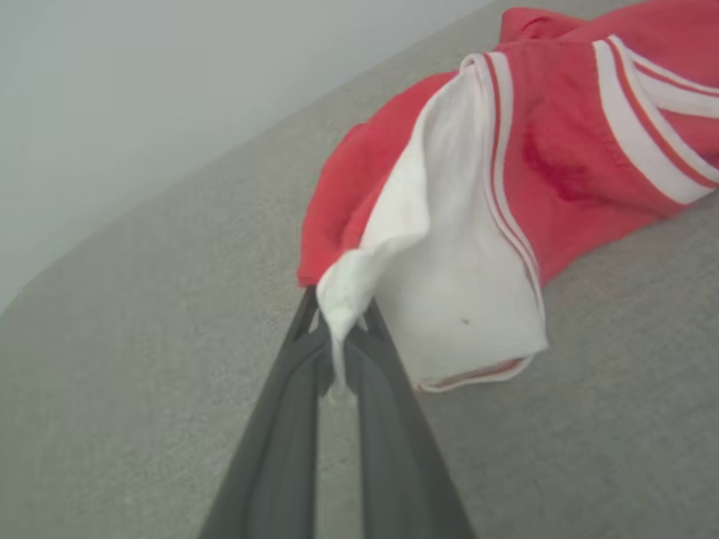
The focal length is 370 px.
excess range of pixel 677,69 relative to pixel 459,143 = 0.047m
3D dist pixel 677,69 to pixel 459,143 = 0.143m
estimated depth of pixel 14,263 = 0.508m
